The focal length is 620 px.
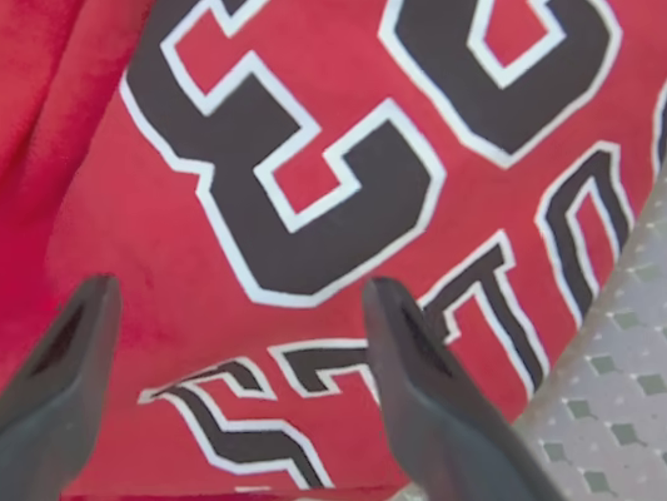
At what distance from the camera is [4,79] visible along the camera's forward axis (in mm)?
128

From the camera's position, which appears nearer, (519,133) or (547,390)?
(519,133)

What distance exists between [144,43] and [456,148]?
0.063 metres

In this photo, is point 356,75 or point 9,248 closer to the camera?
point 356,75

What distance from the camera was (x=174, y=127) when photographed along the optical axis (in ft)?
0.384

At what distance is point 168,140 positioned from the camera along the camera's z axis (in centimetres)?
11.8

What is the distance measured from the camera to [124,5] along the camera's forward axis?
0.403 feet

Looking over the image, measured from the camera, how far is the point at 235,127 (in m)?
0.116

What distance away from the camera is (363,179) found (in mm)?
117

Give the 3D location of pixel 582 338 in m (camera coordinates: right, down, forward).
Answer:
(0.060, 0.022, 0.160)

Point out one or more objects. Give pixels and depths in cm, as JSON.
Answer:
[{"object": "jersey", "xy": [297, 142], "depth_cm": 11.5}]

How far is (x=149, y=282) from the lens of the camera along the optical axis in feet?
0.401

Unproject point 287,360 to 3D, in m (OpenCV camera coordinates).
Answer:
(-0.010, 0.024, 0.132)

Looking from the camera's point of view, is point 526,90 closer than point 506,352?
Yes

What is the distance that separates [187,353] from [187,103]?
0.171 ft

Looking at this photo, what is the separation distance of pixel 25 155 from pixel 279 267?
2.62 inches

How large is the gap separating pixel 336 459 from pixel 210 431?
3.0 centimetres

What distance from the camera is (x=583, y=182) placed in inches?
5.31
